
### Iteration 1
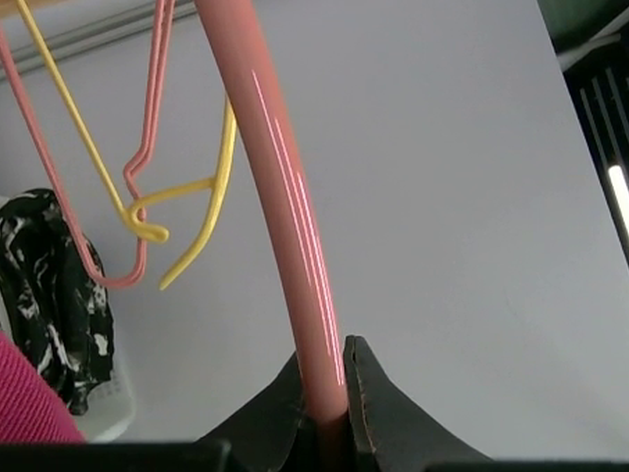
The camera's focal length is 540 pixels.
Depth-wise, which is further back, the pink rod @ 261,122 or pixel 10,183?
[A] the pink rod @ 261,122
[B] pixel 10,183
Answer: B
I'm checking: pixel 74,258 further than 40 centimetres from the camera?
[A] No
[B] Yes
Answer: B

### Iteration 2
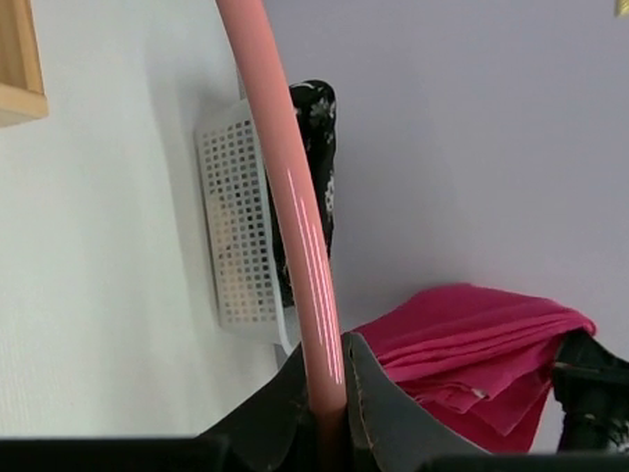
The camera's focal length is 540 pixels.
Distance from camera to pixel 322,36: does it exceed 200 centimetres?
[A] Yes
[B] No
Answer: B
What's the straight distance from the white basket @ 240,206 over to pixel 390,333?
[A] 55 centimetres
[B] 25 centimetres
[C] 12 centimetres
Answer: B
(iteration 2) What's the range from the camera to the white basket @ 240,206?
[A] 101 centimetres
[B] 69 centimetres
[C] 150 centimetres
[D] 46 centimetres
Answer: B
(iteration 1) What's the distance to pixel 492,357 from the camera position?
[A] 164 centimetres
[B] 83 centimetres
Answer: B
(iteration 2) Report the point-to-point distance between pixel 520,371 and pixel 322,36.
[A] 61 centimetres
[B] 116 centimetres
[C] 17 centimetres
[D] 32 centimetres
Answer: A
